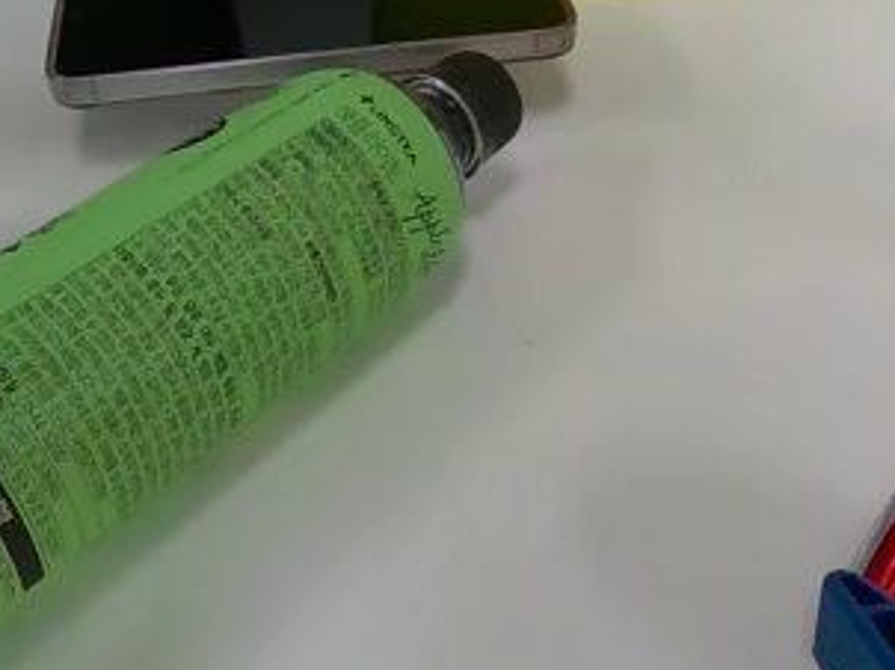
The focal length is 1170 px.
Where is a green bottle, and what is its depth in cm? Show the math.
Location: (134, 342)
Opposite edges: (89, 200), (237, 443)
Span in pixels = √((237 - 89)² + (443 - 200)²) = 285 px
Actual span ≈ 6.1 cm
Depth = focal length · actual span / span in pixels = 1170 · 6.1 / 285 = 25.0 cm
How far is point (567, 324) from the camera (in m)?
0.307
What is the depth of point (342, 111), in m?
0.274
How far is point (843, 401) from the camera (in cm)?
28.1
